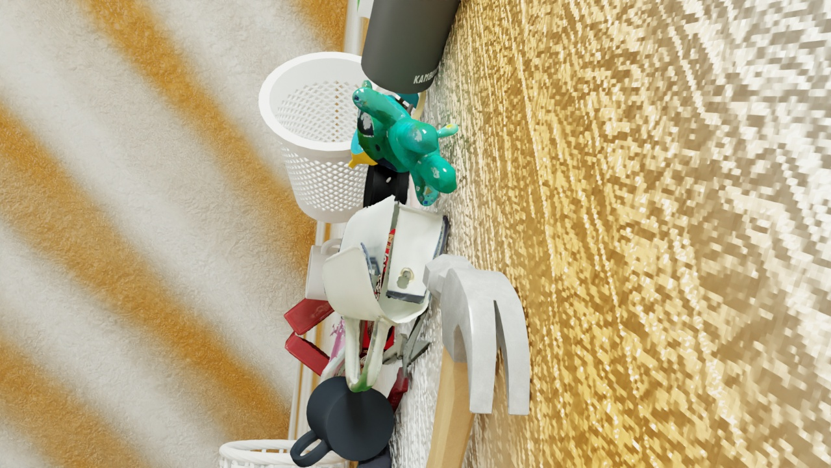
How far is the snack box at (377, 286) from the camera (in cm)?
77.3
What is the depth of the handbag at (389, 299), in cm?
56.0
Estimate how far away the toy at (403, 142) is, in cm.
56.3
